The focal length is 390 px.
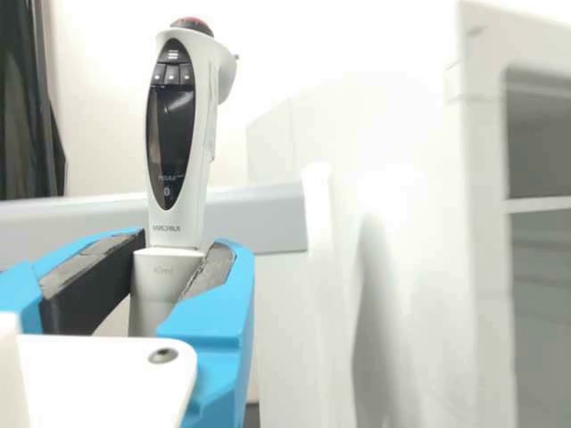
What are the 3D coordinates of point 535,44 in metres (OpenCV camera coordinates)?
(0.149, -0.103, 0.238)

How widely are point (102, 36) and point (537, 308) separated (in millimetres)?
1250

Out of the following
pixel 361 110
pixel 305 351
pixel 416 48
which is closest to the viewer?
pixel 416 48

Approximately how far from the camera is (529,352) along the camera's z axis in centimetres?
48.5

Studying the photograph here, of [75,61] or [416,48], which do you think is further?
[75,61]

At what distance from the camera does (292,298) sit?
0.413 metres

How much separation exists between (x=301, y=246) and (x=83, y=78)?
3.763 ft

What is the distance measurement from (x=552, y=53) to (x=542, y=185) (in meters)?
0.271

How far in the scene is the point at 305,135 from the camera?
0.370 m

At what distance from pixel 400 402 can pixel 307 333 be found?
0.121m

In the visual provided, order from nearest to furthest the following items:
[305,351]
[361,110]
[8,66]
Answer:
1. [361,110]
2. [305,351]
3. [8,66]

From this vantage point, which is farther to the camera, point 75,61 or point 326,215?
point 75,61

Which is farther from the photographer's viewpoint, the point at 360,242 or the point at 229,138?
the point at 229,138

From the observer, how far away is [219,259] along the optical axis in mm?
119

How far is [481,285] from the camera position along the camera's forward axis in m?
0.220

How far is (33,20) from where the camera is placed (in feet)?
3.600

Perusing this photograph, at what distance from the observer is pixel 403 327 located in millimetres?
269

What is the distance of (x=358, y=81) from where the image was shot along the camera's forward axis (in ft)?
0.954

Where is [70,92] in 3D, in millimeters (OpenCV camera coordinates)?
(-635, -355, 1146)

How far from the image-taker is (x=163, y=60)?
4.76 inches

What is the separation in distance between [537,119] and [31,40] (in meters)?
1.256

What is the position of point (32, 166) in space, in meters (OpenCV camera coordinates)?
(-0.713, -0.132, 1.094)

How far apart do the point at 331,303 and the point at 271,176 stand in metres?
0.234
